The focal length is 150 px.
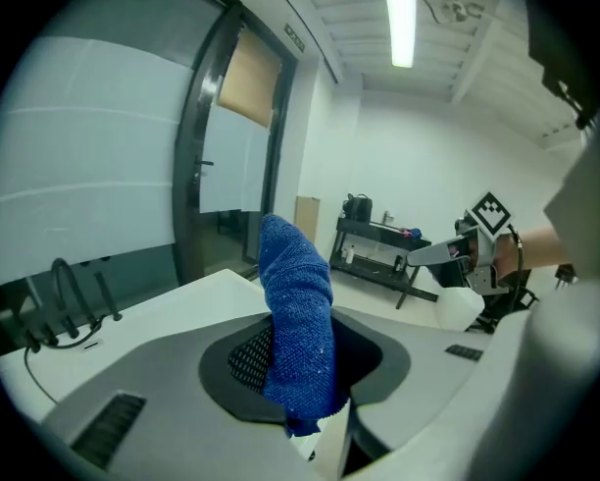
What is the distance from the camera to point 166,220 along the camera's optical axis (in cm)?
77.2

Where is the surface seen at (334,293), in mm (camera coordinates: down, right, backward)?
(636, 419, -1709)

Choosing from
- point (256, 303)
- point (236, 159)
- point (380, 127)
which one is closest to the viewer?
point (256, 303)

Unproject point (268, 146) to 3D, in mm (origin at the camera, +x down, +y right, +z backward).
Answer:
(-939, -321, -1318)

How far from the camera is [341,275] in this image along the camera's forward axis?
83.79 inches

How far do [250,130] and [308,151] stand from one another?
0.61 m

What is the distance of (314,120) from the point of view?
129.8 cm

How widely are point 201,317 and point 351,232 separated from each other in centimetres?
150.1

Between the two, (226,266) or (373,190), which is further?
(373,190)

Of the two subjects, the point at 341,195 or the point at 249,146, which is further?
the point at 341,195

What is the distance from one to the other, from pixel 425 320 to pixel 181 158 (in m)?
2.69

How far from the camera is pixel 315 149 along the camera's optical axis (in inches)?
58.85

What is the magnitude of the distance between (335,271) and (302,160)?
1626 millimetres

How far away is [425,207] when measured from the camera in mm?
1534

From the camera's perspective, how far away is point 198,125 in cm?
70.1

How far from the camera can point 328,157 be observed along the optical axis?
179.1 cm

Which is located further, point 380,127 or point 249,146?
point 380,127

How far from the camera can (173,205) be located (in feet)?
2.55

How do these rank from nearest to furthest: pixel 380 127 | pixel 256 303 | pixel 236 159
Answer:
pixel 256 303, pixel 236 159, pixel 380 127

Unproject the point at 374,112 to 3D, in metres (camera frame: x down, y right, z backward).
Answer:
(-1.760, 1.015, -1.516)

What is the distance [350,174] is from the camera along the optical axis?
186.6 cm

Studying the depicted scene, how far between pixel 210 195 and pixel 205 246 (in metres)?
0.41

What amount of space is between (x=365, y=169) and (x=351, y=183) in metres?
0.26
